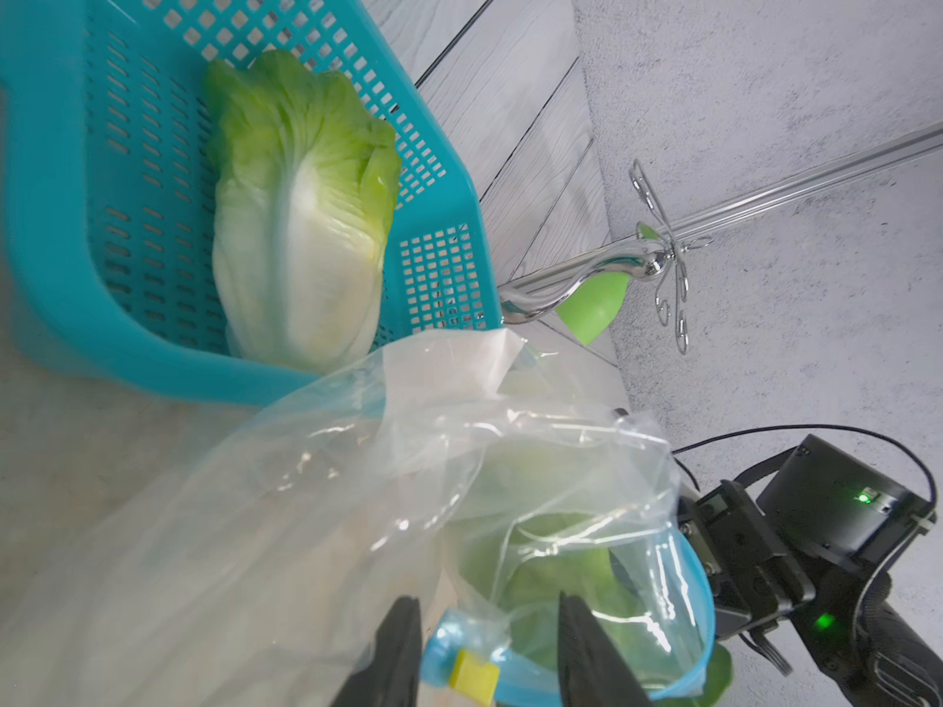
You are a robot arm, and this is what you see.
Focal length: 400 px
What about the cabbage located at 302,153, within 9.4 centimeters of the jaw tips?
Answer:
No
